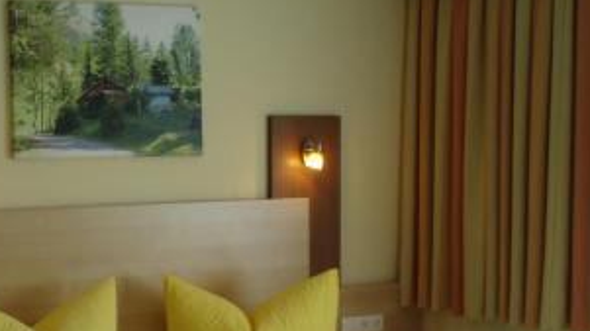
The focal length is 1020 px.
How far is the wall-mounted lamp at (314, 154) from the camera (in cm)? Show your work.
Edge pixels: (311, 138), (311, 170)
Real size ≈ 13.1 cm
Size in pixels = 170 - 138 = 32 px
Depth = focal length * real size / size in pixels = 1020 * 13.1 / 32 = 417.6 cm
